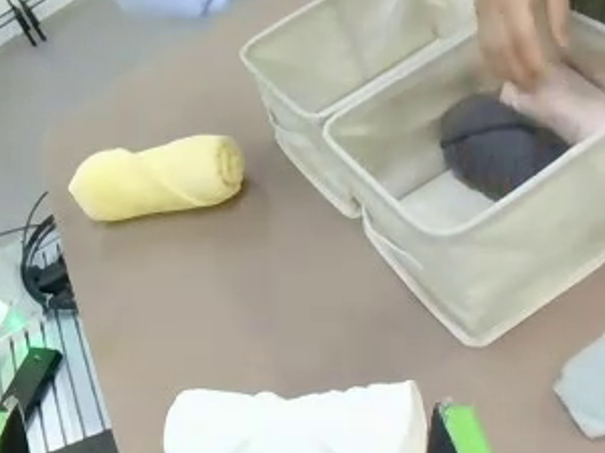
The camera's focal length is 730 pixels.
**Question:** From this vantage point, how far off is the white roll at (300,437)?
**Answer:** Roughly 0.541 m from the viewpoint.

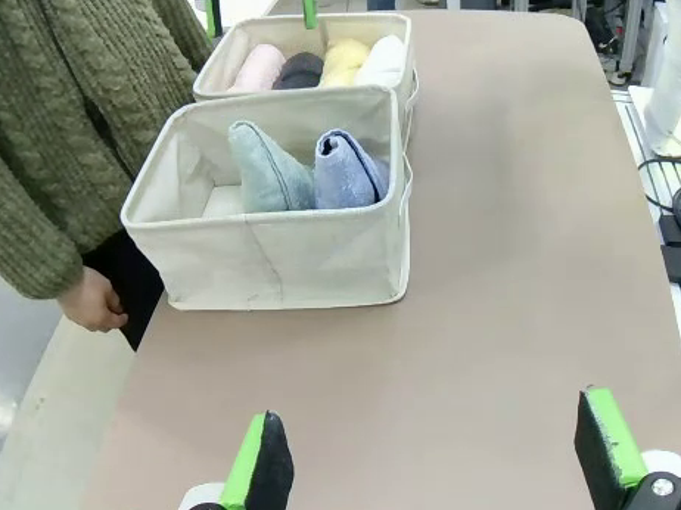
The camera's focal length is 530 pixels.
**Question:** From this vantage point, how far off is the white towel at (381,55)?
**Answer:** Roughly 0.730 m from the viewpoint.

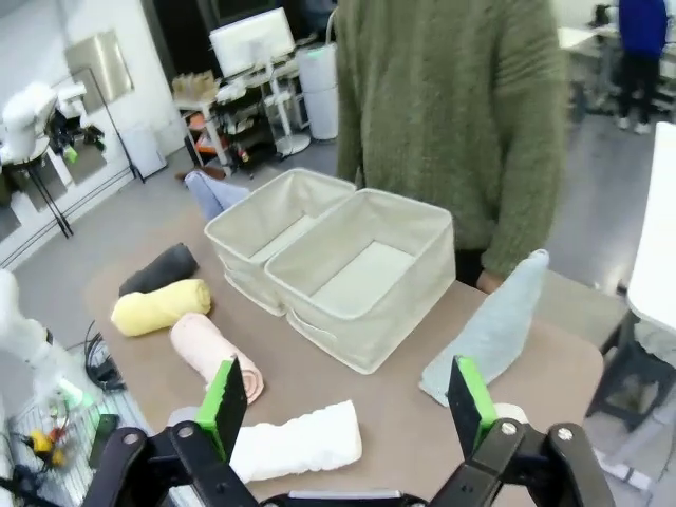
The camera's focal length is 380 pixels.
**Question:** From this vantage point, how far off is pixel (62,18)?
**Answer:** Roughly 2.529 m from the viewpoint.

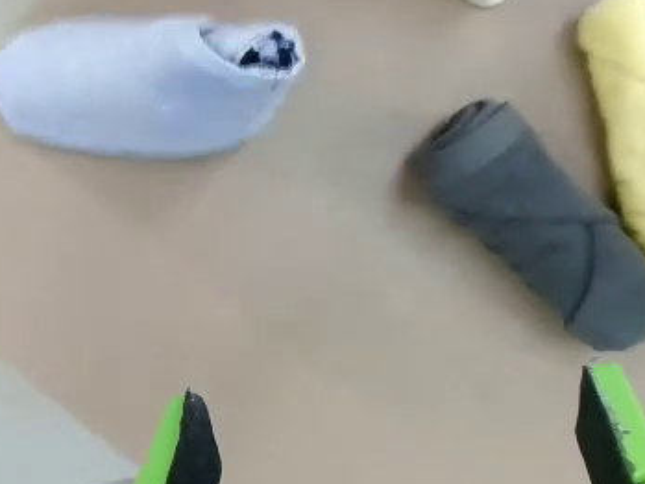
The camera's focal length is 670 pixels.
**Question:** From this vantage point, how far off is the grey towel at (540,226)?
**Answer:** Roughly 0.408 m from the viewpoint.

